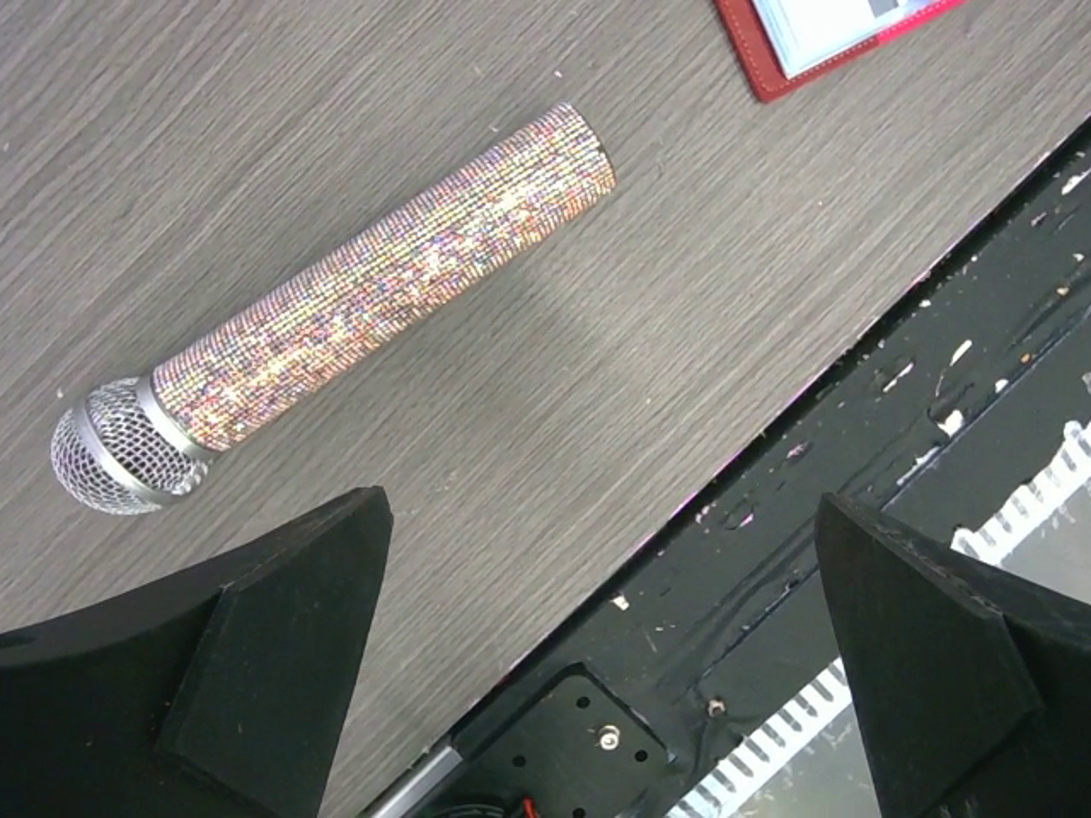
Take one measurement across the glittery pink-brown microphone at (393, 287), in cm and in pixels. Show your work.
Actual size: about 22.7 cm
Endpoints: (66, 488), (606, 157)
Size in pixels = sqrt((606 - 66)^2 + (488 - 157)^2) = 633 px
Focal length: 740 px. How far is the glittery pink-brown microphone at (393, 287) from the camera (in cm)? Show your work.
Distance = focal length * actual size / size in pixels = 740 * 22.7 / 633 = 26.5 cm
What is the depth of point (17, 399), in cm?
29.0
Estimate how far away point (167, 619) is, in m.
0.079
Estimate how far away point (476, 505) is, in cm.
32.4
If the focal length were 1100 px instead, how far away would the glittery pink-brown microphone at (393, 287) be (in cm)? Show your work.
Distance = focal length * actual size / size in pixels = 1100 * 22.7 / 633 = 39.4 cm
